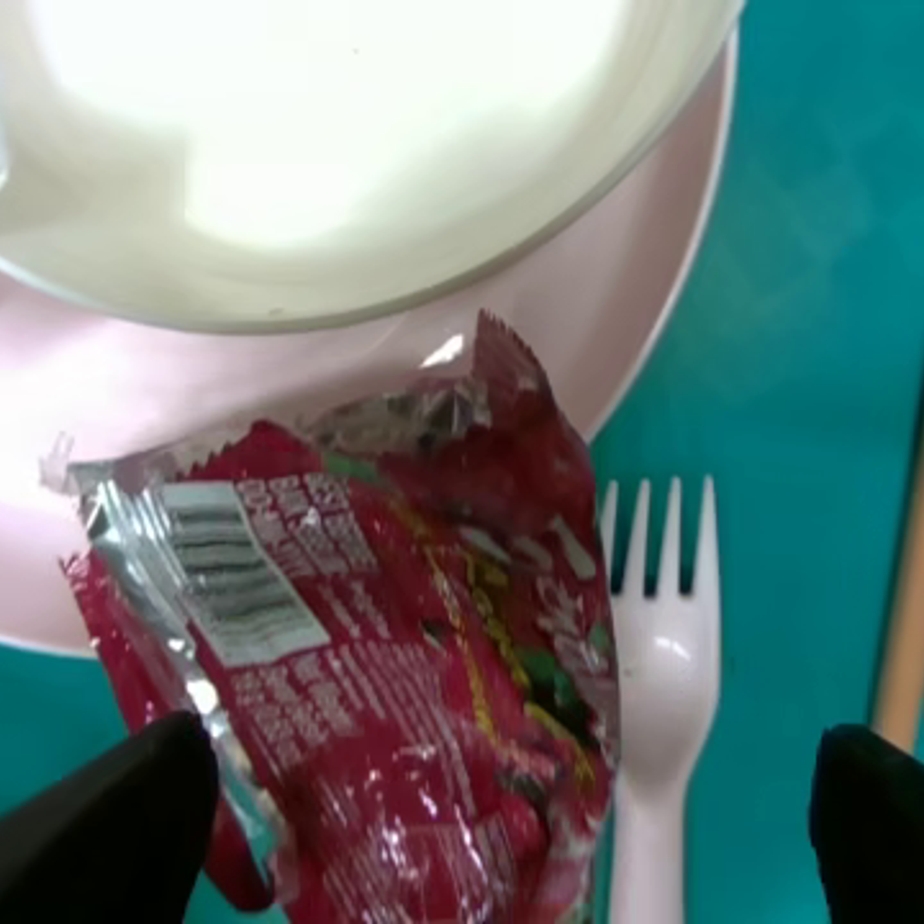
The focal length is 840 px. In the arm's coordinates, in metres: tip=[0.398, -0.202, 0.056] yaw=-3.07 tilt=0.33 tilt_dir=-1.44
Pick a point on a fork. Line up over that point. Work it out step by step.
Fork: at (663, 619)
Where the gripper would land: (510, 720)
Error right in the picture: about 0.025 m
Error up in the picture: about 0.000 m
Picture right, in the arm's axes = (cos(yaw), sin(yaw)) = (cos(-3.07), sin(-3.07)) = (-0.997, -0.072)
Picture up, in the arm's axes = (-sin(yaw), cos(yaw)) = (0.072, -0.997)
Move = error right * picture right + error up * picture up = 0.025 * (-0.997, -0.072) + 0.000 * (0.072, -0.997) = (-0.025, -0.002) m
Goal = tip + move = (0.398, -0.202) + (-0.025, -0.002) = (0.373, -0.204) m
Distance to move = sqrt((-0.025)^2 + (-0.002)^2) = 0.025 m
Lined up to begin with (within 0.02 m)? 0.025 >= 0.02, so no
